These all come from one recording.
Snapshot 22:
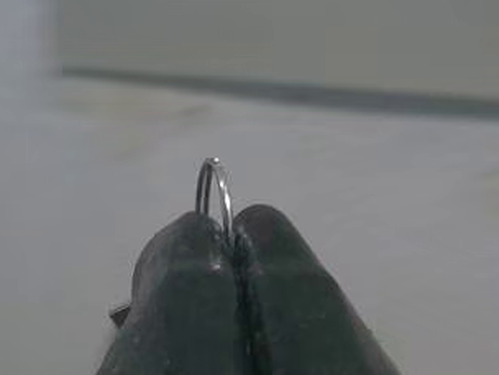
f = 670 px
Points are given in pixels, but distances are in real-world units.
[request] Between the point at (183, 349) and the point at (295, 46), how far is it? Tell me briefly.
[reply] approx 26.5 centimetres
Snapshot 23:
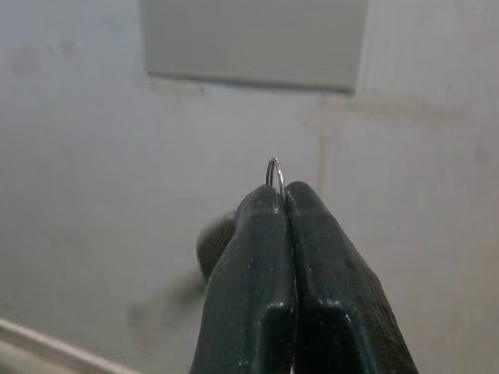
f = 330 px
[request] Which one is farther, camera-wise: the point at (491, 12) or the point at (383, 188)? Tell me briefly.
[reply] The point at (383, 188).
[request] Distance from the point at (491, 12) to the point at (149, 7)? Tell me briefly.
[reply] ~40.7 centimetres
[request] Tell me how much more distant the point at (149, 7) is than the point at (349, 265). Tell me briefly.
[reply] The point at (149, 7) sits 38.6 centimetres further back.
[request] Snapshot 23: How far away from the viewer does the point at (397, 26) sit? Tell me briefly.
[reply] It's roughly 35.4 centimetres from the lens.
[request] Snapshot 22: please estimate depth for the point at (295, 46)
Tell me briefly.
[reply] 31.5 centimetres, roughly.
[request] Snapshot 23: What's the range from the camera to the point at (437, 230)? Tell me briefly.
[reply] Estimated at 42.3 centimetres.
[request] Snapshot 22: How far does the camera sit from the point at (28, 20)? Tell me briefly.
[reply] The depth is 36.0 centimetres.
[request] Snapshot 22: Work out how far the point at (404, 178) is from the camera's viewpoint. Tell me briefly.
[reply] Roughly 32.0 centimetres from the viewpoint.
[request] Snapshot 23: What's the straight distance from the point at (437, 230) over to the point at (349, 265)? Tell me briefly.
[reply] I'd say 42.7 centimetres.
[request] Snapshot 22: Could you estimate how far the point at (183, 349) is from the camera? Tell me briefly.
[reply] I'd estimate 6.4 centimetres.
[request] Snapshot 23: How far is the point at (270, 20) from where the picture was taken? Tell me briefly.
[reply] Looks like 39.7 centimetres.
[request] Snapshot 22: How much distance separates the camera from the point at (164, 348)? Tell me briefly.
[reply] It's about 6.4 centimetres away.
